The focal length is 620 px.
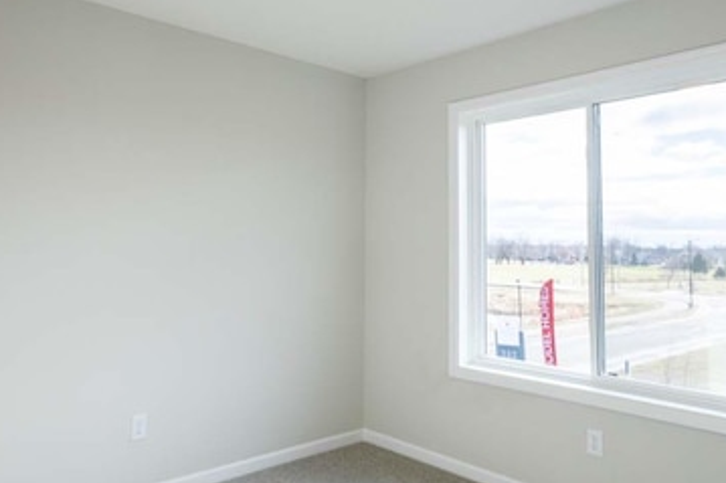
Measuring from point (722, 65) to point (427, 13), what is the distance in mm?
1370

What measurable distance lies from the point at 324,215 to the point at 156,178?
3.84 ft

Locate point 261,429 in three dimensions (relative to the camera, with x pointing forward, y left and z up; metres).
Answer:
(3.74, 0.60, -1.10)

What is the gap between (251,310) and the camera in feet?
12.1

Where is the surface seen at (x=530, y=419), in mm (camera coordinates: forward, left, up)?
(3348, -881, -927)

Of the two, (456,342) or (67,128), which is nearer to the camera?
(67,128)

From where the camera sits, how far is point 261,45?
143 inches

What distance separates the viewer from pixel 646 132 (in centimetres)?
304

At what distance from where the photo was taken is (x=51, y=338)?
2.92 meters

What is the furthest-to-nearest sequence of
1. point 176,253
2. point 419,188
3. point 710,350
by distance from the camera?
1. point 419,188
2. point 176,253
3. point 710,350

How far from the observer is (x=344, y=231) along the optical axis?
13.7 ft

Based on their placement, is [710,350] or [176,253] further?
[176,253]

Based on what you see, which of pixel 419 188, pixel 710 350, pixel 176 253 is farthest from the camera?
pixel 419 188

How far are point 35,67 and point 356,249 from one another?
2221 millimetres

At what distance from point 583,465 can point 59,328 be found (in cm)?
260

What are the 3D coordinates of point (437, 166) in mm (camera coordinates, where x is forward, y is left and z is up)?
(3838, -462, 471)

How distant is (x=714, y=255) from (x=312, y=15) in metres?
2.23

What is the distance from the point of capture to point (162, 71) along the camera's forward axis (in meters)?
3.28

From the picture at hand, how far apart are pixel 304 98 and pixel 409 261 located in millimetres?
1248

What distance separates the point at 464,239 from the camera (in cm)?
377

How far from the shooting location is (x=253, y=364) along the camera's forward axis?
12.2ft

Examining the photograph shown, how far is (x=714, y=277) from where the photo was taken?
9.18 feet

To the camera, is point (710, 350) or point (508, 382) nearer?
point (710, 350)
